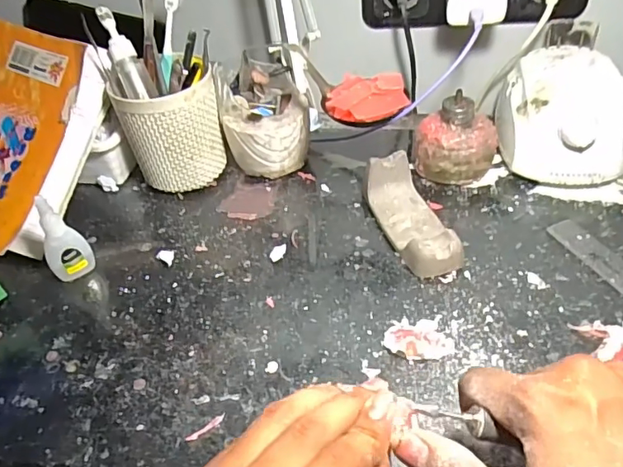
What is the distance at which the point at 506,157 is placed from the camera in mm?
514

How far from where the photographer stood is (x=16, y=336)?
1.356 feet

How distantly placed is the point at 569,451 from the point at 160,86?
1.509 feet

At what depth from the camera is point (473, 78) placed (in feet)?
1.927

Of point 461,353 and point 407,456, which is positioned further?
point 461,353

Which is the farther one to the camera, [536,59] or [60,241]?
[536,59]

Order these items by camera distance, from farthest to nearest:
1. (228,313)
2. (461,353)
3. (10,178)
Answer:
(10,178)
(228,313)
(461,353)

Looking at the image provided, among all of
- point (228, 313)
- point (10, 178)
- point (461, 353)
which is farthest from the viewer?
point (10, 178)

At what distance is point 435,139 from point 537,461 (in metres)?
0.325

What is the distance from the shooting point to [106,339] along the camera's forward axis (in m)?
0.403

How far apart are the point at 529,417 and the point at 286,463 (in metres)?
0.105

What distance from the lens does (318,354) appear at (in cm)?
38.0

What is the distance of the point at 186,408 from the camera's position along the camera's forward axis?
0.356 metres

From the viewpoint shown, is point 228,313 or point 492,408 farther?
point 228,313

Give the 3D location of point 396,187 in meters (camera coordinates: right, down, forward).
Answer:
(0.079, -0.043, 0.490)

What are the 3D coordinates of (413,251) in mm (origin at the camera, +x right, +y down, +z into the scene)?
(82, 14, 421)

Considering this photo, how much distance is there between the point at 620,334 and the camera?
1.156 ft

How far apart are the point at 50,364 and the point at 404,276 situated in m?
0.281

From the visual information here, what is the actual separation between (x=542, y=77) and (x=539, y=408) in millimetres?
359

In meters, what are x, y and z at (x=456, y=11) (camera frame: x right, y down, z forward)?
(0.136, -0.208, 0.494)

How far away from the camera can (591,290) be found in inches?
15.80

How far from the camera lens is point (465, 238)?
0.451 m

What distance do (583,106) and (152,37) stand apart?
40.7 cm
